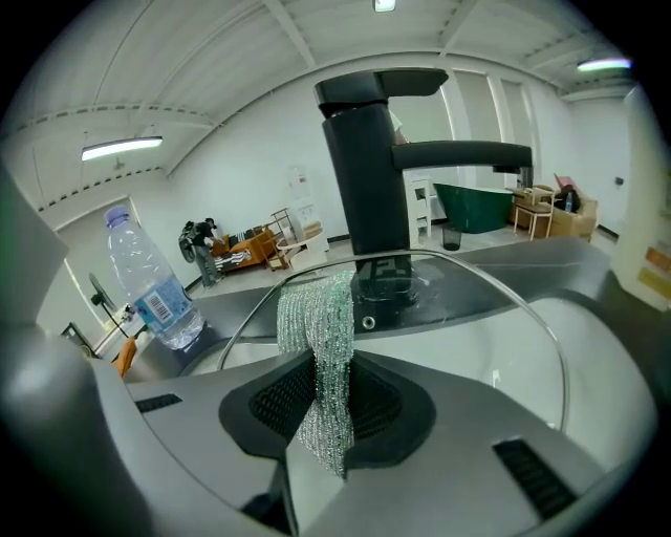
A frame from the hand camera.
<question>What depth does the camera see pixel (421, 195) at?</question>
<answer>172 cm</answer>
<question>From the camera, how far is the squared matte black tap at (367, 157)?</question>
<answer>9 cm</answer>
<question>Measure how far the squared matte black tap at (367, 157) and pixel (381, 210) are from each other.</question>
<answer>4 cm</answer>
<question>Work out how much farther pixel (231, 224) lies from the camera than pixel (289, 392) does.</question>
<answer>273 cm</answer>
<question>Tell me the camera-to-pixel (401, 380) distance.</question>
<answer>6 cm</answer>
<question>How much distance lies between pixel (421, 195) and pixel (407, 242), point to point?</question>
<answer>216 cm</answer>
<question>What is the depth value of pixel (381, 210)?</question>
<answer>10 cm</answer>
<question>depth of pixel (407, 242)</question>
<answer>11 cm</answer>
